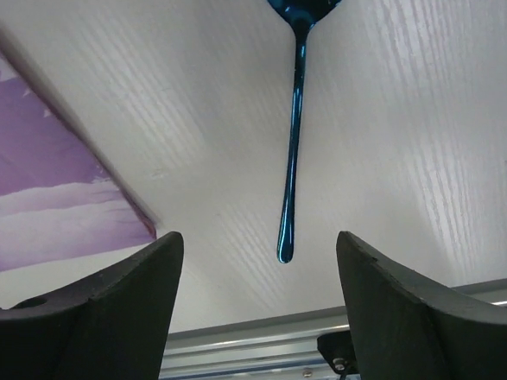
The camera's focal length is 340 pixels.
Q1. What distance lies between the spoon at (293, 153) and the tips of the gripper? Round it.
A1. 5 centimeters

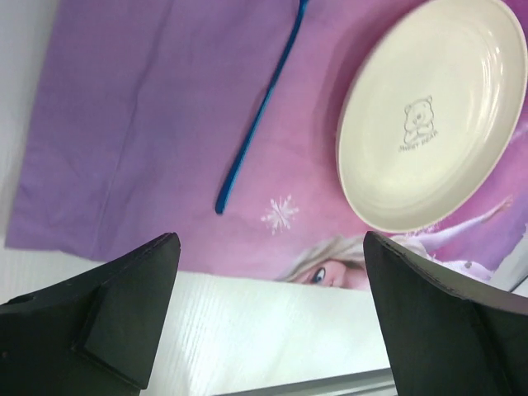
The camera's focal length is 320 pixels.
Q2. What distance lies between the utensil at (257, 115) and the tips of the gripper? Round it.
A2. 11 centimeters

